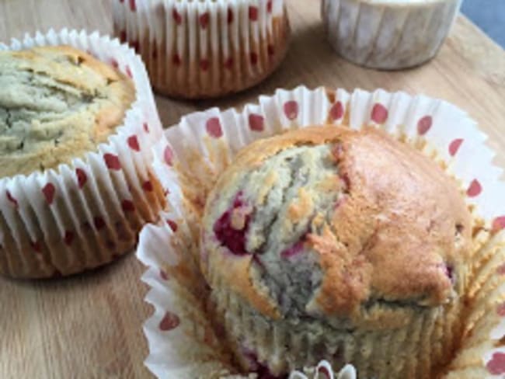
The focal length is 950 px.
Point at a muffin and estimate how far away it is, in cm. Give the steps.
Pixel: (338, 255)
Endpoints: (205, 208), (461, 297)
Span in pixels = sqrt((461 - 205)^2 + (297 - 208)^2) = 271 px
Physical span ≈ 7.0 cm
Depth = focal length * physical span / span in pixels = 950 * 7.0 / 271 = 24.5 cm
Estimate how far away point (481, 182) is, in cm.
27.9
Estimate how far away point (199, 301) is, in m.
0.268
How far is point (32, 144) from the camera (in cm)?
28.9
